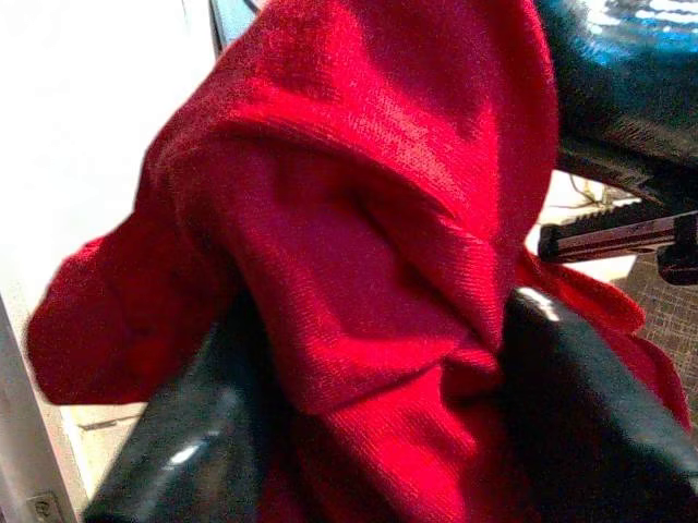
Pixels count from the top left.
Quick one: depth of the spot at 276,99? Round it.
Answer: about 6 cm
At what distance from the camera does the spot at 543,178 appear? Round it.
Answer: about 7 cm
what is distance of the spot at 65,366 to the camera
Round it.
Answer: about 10 cm
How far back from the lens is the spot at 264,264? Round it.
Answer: about 6 cm
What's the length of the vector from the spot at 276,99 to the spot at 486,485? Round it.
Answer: about 7 cm
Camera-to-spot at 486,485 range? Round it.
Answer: about 7 cm
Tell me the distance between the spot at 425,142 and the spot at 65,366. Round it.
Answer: about 9 cm
